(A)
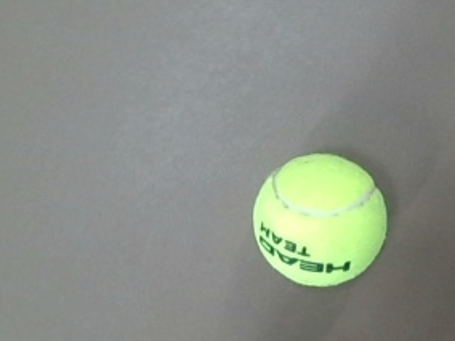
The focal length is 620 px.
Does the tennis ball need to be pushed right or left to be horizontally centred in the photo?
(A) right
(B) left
(B) left
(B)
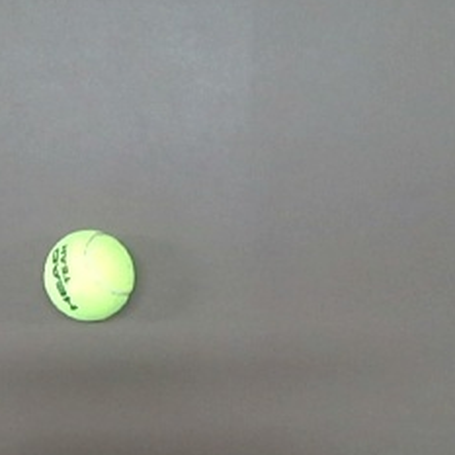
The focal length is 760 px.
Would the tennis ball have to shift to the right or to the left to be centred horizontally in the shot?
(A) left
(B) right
(B) right
